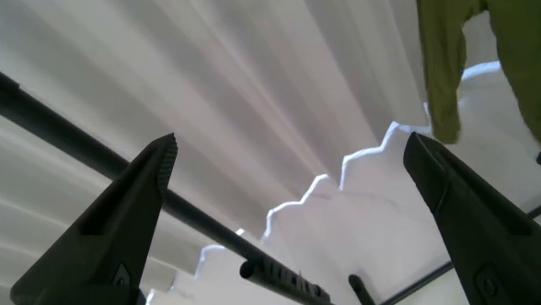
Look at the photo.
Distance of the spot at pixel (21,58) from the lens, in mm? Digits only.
683
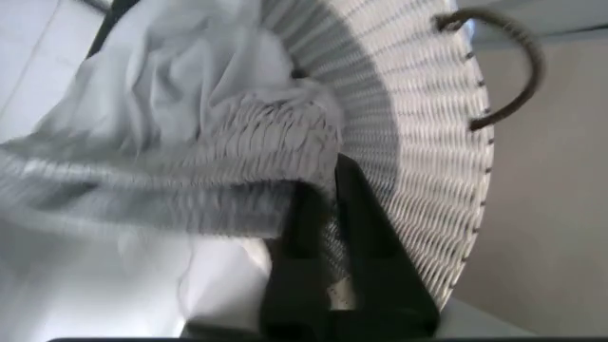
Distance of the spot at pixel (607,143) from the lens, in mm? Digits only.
719
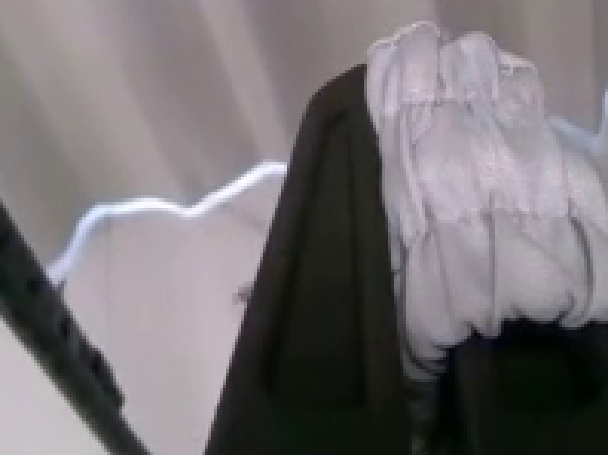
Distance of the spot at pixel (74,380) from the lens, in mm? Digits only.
719
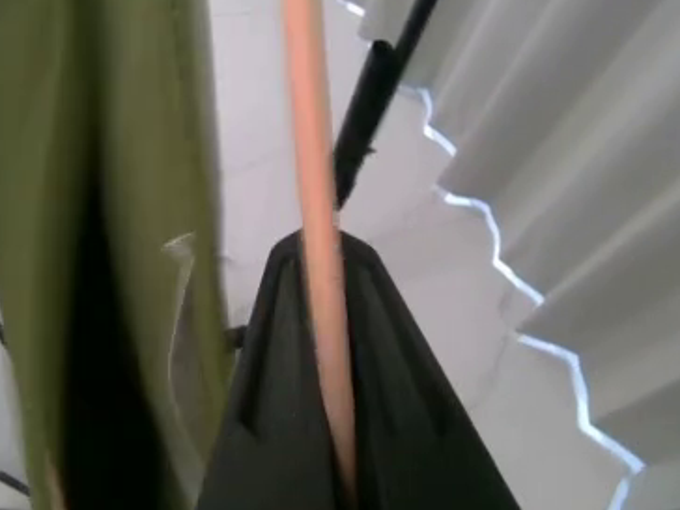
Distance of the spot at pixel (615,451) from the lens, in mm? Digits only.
1324
